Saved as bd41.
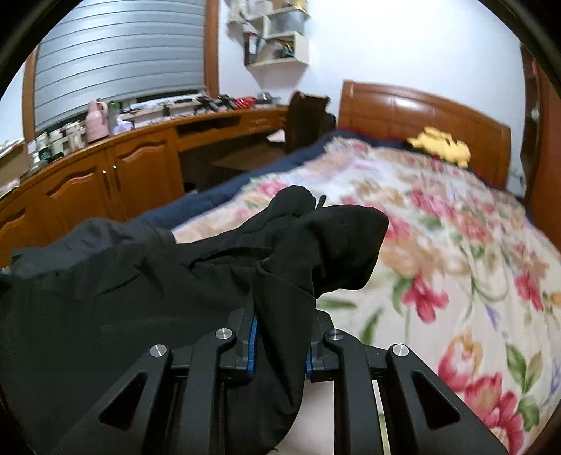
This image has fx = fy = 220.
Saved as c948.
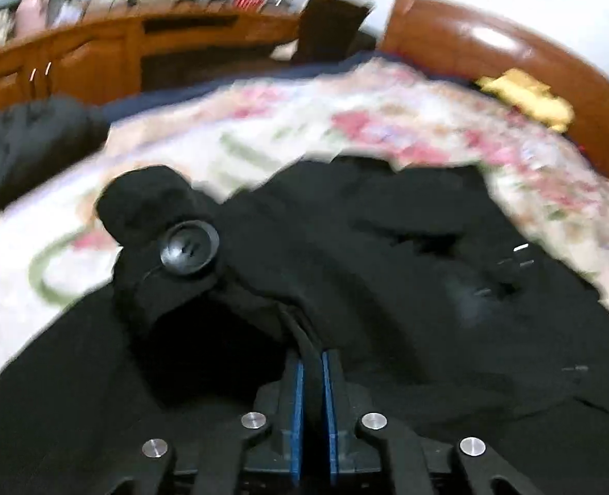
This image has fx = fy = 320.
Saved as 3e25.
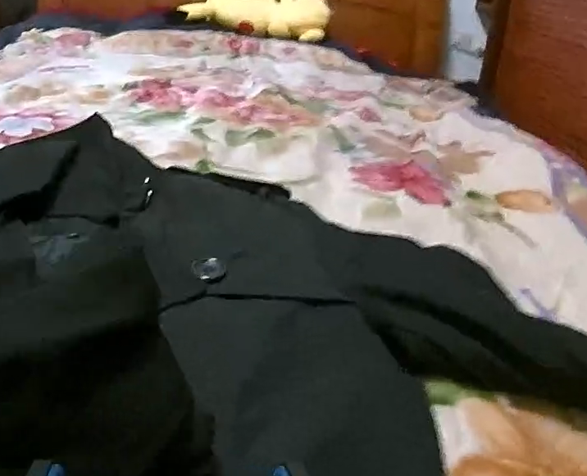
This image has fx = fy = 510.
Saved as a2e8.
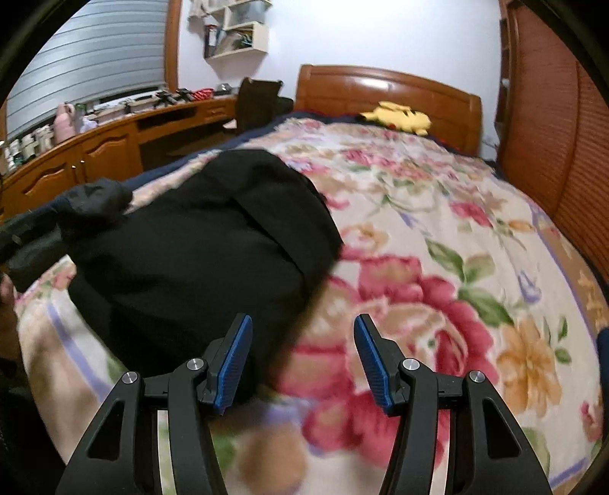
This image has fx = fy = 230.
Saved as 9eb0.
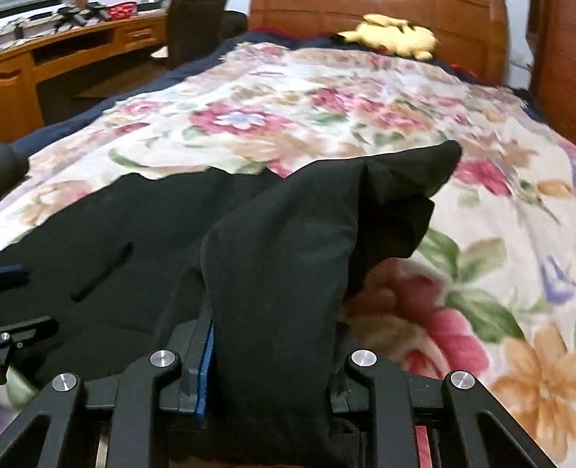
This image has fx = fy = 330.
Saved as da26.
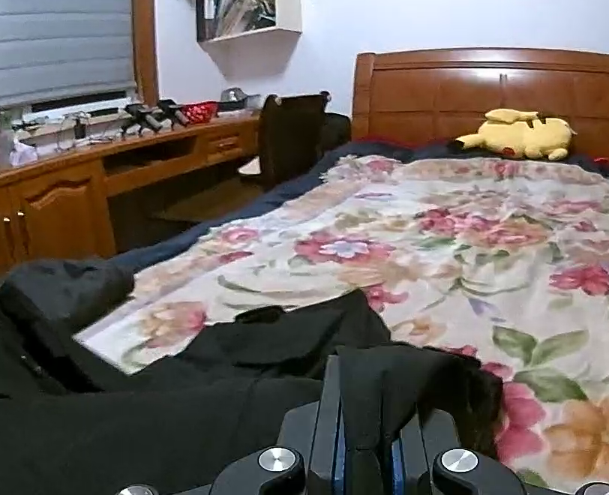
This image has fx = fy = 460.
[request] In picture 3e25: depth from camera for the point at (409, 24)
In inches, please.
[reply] 64.7
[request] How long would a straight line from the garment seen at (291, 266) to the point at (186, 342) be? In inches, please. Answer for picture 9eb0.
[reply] 1.5
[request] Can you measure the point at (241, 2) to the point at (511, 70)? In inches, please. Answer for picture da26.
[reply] 55.1
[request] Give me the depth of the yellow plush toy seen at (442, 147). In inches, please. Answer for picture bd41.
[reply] 35.5
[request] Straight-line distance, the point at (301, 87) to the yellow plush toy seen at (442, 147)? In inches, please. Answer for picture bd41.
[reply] 45.7
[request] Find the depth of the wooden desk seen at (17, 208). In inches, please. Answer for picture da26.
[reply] 50.6
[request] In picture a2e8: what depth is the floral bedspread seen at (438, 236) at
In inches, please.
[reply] 13.1
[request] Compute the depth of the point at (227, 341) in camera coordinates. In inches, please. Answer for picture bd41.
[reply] 2.8
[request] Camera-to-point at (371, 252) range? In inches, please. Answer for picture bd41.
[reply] 5.0
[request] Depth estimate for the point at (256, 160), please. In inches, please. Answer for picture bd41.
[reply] 44.8
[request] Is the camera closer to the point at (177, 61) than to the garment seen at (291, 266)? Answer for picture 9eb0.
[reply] Nope
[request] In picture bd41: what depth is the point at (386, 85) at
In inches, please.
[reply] 42.7
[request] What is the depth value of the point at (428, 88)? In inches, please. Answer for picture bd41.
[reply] 37.0
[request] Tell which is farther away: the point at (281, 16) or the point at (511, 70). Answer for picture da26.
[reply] point at (281, 16)
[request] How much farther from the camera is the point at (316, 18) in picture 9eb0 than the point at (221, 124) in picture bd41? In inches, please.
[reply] 8.3
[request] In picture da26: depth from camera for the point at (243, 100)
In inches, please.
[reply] 98.2
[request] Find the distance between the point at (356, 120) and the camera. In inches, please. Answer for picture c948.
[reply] 22.3
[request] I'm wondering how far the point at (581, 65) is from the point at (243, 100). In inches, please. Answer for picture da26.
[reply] 68.5
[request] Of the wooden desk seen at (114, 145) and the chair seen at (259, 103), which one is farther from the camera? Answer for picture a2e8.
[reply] chair
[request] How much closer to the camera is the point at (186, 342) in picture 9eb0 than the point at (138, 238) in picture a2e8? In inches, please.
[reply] 2.5
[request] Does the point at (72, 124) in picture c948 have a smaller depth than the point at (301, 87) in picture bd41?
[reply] Yep
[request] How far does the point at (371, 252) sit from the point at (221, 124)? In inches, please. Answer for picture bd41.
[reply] 54.4
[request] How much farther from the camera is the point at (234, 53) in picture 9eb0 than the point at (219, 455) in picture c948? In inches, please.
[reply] 53.0
